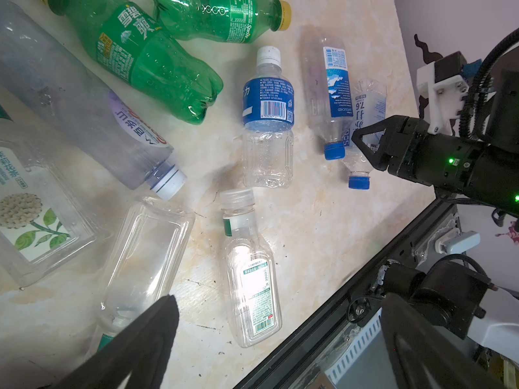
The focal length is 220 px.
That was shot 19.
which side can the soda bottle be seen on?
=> Left
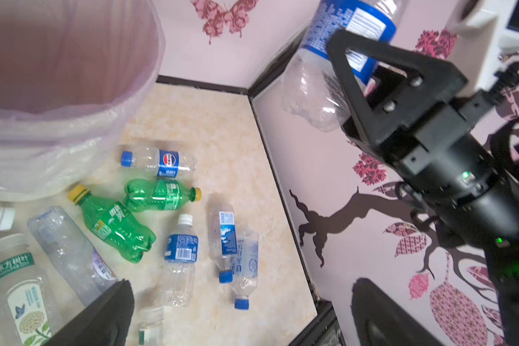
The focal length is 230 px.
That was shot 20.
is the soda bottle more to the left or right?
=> Left
